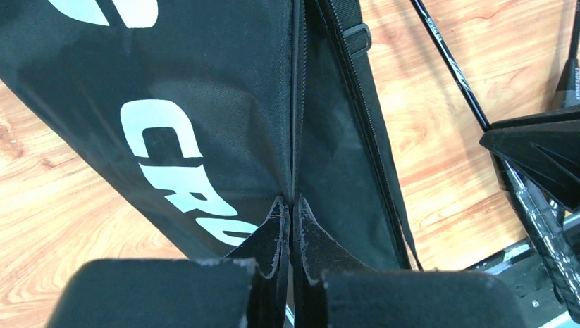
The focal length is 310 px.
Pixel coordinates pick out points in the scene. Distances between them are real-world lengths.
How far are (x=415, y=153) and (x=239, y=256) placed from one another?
0.260 metres

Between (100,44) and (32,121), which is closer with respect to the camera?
(100,44)

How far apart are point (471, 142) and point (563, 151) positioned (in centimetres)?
11.1

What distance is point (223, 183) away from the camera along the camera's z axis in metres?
0.229

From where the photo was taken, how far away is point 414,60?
0.283 meters

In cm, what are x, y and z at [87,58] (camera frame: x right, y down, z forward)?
(-13.7, -7.1, 20.6)

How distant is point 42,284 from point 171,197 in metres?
0.128

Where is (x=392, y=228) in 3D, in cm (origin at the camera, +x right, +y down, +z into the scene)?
(10.4, 6.5, 30.5)

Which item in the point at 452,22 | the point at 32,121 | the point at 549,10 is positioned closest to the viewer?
the point at 32,121

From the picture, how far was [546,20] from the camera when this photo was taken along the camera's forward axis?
0.306 metres

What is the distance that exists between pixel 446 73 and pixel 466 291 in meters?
0.309

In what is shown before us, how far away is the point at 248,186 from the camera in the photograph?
8.89 inches

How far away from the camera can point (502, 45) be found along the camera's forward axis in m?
0.299

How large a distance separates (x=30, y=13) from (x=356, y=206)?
28.6 cm

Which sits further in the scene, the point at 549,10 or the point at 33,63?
the point at 549,10

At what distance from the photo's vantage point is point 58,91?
215 millimetres

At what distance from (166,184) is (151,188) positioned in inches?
0.57

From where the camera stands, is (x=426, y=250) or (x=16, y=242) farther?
(x=426, y=250)

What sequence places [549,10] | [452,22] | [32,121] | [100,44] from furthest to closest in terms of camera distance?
[549,10] → [452,22] → [32,121] → [100,44]

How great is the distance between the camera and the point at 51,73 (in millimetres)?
211

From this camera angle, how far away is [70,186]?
0.238 metres

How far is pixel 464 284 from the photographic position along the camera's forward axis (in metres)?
0.032

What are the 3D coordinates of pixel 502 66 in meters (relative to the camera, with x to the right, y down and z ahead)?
(0.216, -0.099, 0.303)
